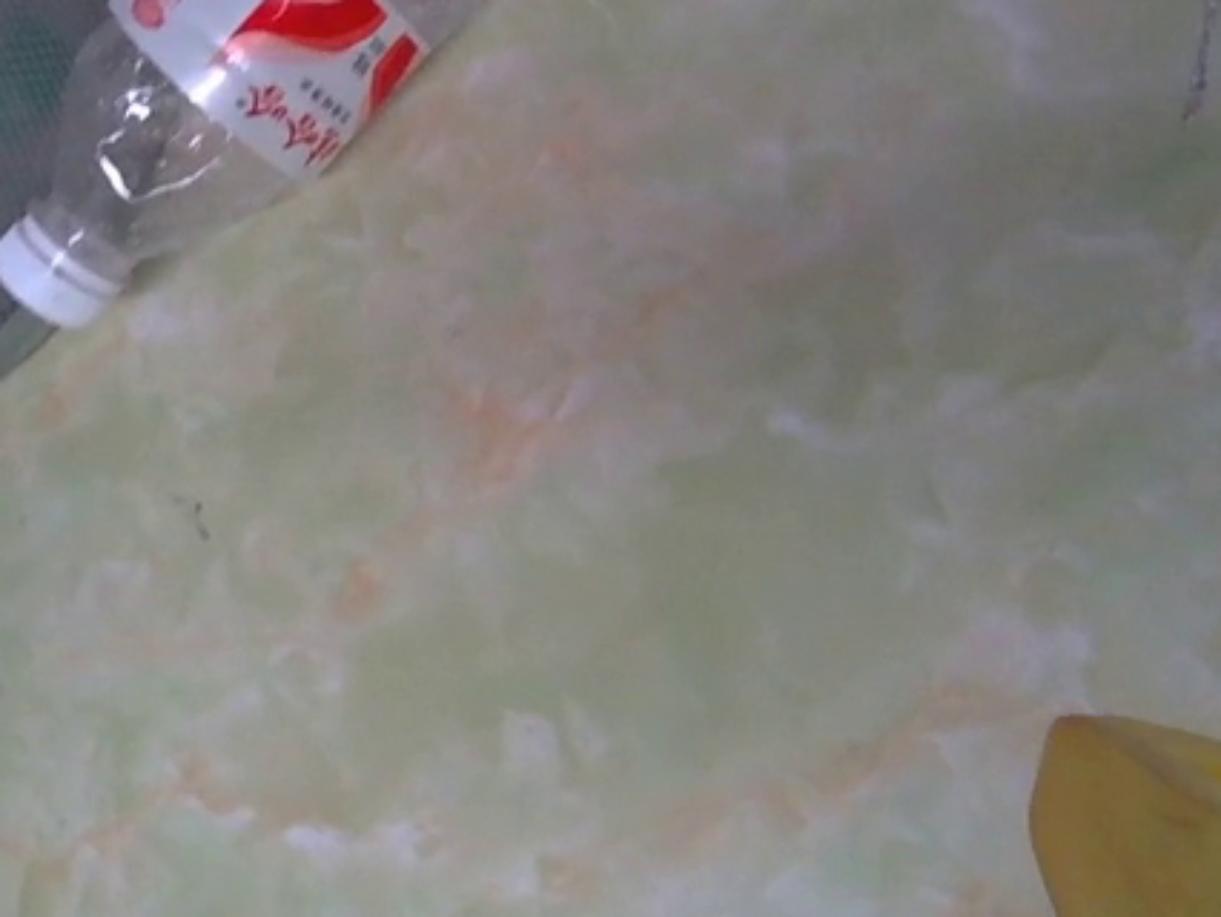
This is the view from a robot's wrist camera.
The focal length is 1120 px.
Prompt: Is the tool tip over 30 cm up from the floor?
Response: No.

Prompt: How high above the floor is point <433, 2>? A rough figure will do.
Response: 2 cm.

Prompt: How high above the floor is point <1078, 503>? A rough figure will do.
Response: 0 cm.

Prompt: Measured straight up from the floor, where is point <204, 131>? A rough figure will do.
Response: 5 cm.

